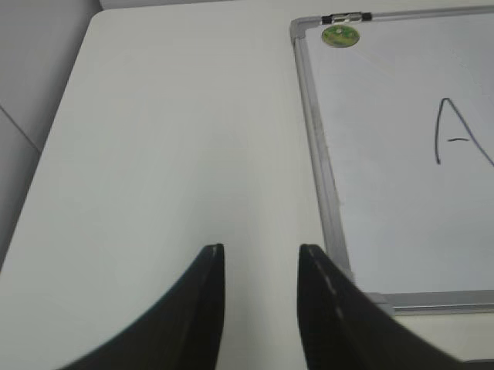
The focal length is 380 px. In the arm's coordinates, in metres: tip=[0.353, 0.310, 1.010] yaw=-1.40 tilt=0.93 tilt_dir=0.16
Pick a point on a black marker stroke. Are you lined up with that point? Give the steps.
Black marker stroke: pixel (444, 99)
Where the gripper would land if lowered vertically: (246, 366)
Error right in the picture ≈ 0.244 m
Error up in the picture ≈ 0.302 m
Picture right, in the arm's axes = (cos(yaw), sin(yaw)) = (cos(-1.40), sin(-1.40)) = (0.170, -0.985)
Picture up, in the arm's axes = (-sin(yaw), cos(yaw)) = (0.985, 0.170)
Move = error right × picture right + error up × picture up = 0.244 × (0.170, -0.985) + 0.302 × (0.985, 0.170) = (0.339, -0.189) m
Target = tip + move = (0.353, 0.310) + (0.339, -0.189) = (0.692, 0.121) m
Distance to move = √(0.339² + (-0.189)²) = 0.388 m
Lined up (within 0.02 m)? 0.388 ≥ 0.02, so no
